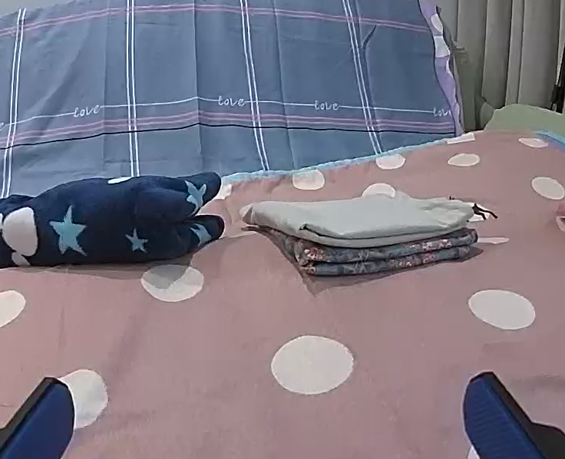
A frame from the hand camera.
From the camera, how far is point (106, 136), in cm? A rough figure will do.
Roughly 101 centimeters from the viewpoint.

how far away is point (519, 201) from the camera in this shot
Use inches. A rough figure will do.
I'd say 29 inches.

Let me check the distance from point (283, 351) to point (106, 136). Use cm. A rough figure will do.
Best guess: 82 centimeters.

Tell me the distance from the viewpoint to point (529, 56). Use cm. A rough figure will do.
It's roughly 129 centimeters from the lens.

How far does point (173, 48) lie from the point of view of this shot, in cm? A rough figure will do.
Maybe 109 centimeters.

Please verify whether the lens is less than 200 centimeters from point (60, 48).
yes

